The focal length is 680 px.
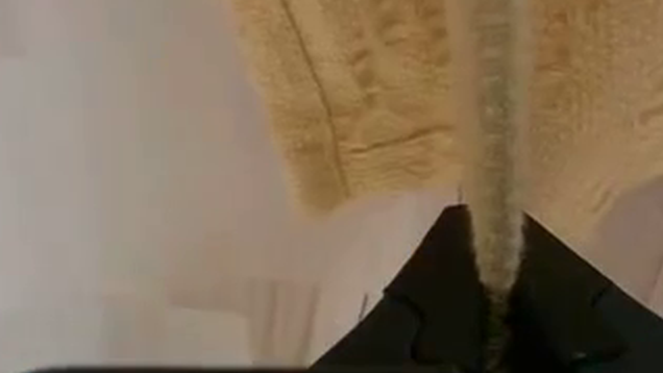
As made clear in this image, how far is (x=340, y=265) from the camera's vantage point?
7.02 inches

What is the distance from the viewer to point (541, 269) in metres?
0.080

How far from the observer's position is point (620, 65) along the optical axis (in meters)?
0.127

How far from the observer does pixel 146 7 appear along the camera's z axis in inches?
5.75

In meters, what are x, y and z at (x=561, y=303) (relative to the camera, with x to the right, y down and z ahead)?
(0.025, 0.012, 0.071)

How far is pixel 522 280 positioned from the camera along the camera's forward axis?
78 millimetres

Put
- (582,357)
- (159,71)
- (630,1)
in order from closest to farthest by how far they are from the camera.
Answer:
(582,357) → (630,1) → (159,71)

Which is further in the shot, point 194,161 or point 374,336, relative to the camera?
point 194,161

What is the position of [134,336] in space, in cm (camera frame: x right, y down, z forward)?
(-5.6, 4.3, 20.8)

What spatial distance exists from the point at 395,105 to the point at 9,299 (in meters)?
0.134

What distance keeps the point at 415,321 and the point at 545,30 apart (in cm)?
7.8

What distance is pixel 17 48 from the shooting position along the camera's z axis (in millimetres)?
159

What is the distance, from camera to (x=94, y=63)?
0.157 metres

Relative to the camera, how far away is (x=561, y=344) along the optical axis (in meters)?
0.063

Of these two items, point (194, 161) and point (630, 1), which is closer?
point (630, 1)

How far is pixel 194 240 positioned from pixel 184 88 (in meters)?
0.045

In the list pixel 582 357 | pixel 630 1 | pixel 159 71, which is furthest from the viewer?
pixel 159 71

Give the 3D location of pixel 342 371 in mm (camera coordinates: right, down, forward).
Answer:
(1, 10, 37)

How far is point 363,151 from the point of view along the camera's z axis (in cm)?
15.0

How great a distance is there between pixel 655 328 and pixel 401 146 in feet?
0.290

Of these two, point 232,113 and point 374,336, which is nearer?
point 374,336

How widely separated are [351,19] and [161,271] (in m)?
0.095

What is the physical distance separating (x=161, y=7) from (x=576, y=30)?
3.39 inches
